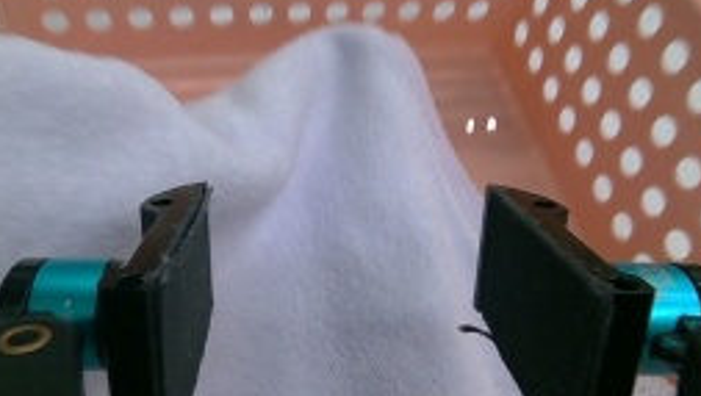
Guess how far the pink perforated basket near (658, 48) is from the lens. 191 mm
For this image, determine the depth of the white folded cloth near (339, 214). 195 mm
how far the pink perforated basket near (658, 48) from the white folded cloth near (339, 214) 108 mm
